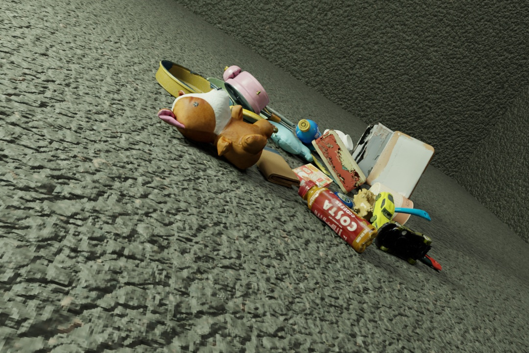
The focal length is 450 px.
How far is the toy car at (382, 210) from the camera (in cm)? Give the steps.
Opposite edges: (387, 192), (377, 229)
True span ≈ 8.5 cm
Span in the image = √((387 − 377)² + (229 − 192)²) = 38 px
Distance = focal length × true span ÷ span in the image = 450 × 8.5 ÷ 38 = 100.7 cm
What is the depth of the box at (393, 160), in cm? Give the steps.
Opposite edges: (356, 144), (422, 174)
True span ≈ 21.0 cm
Span in the image = √((422 − 356)² + (174 − 144)²) = 72 px
Distance = focal length × true span ÷ span in the image = 450 × 21.0 ÷ 72 = 131.2 cm
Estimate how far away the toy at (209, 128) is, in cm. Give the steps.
Opposite edges: (178, 96), (262, 153)
True span ≈ 19.0 cm
Span in the image = √((262 − 178)² + (153 − 96)²) = 102 px
Distance = focal length × true span ÷ span in the image = 450 × 19.0 ÷ 102 = 83.8 cm
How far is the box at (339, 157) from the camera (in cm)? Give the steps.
Opposite edges: (321, 135), (356, 188)
True span ≈ 16.8 cm
Span in the image = √((356 − 321)² + (188 − 135)²) = 64 px
Distance = focal length × true span ÷ span in the image = 450 × 16.8 ÷ 64 = 118.1 cm
